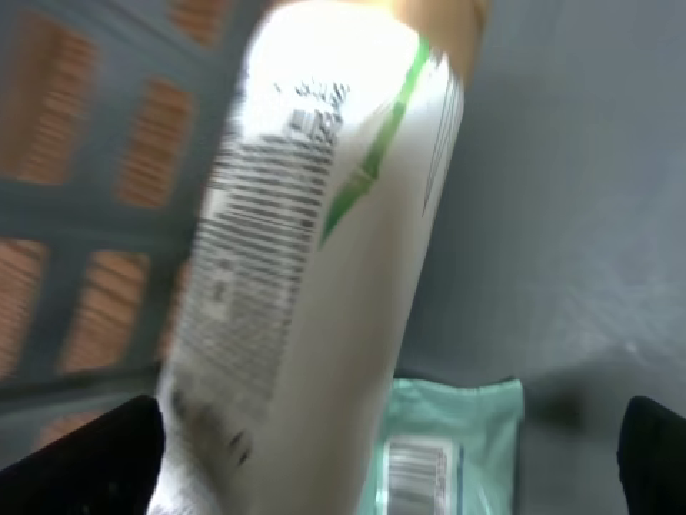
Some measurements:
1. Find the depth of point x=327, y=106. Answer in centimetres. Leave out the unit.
8.5
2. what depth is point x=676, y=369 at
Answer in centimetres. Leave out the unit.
10.6
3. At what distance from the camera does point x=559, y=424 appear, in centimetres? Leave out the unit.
11.5
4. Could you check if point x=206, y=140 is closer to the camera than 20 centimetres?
yep
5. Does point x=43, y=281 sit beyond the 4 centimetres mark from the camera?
yep
